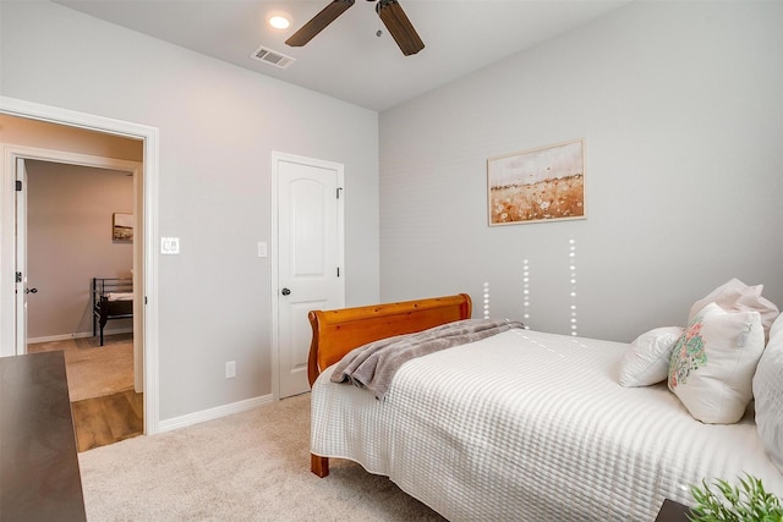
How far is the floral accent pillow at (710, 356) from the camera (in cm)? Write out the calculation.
Opposite edges: (728, 309), (701, 422)
Physical size ≈ 34.3 cm
Size in pixels = sqrt((728 - 701)^2 + (422 - 309)^2) = 116 px
Focal length ≈ 390 px
Distance from the camera = focal length * physical size / size in pixels = 390 * 34.3 / 116 = 115.3 cm
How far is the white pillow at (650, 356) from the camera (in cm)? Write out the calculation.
Opposite edges: (619, 383), (683, 329)
Physical size ≈ 31.9 cm
Size in pixels = sqrt((683 - 619)^2 + (383 - 329)^2) = 84 px
Distance from the camera = focal length * physical size / size in pixels = 390 * 31.9 / 84 = 148.1 cm
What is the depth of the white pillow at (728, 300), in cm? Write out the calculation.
Opposite edges: (696, 301), (776, 318)
Physical size ≈ 33.5 cm
Size in pixels = sqrt((776 - 696)^2 + (318 - 301)^2) = 82 px
Distance from the camera = focal length * physical size / size in pixels = 390 * 33.5 / 82 = 159.3 cm
